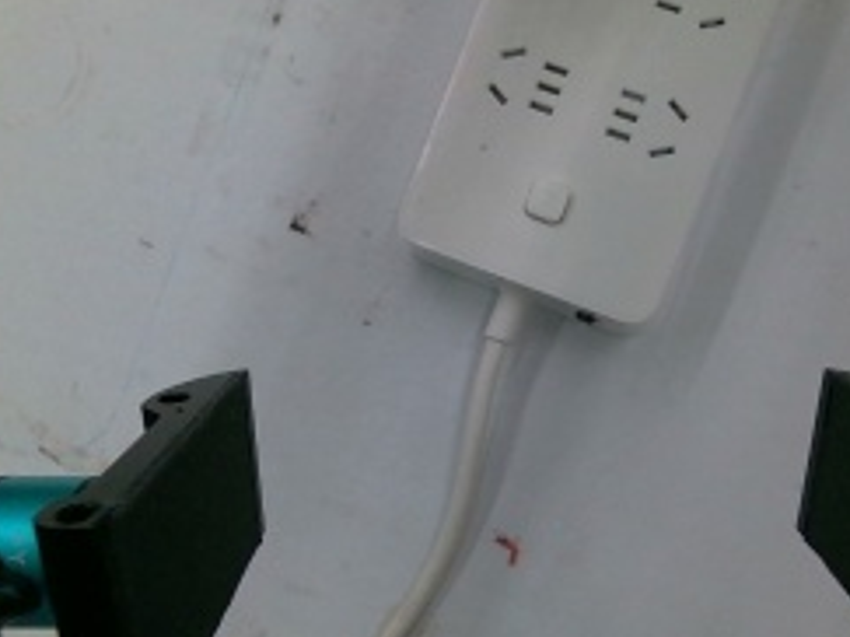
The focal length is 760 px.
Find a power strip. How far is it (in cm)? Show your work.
Location: (603, 71)
Endpoints: (455, 72), (712, 166)
Span in the image = √((712 − 455)² + (166 − 72)²) = 274 px
True span ≈ 8.5 cm
Depth = focal length × true span / span in the image = 760 × 8.5 / 274 = 23.6 cm
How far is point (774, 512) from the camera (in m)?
0.256
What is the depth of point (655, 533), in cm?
26.0
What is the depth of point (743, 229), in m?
0.257
